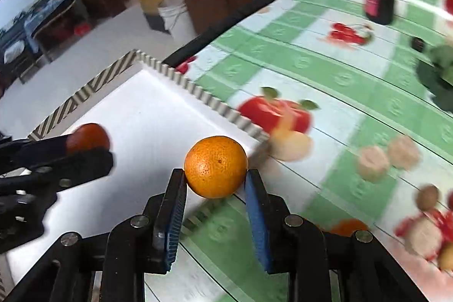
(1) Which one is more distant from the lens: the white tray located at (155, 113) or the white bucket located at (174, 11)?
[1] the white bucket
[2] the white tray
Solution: 1
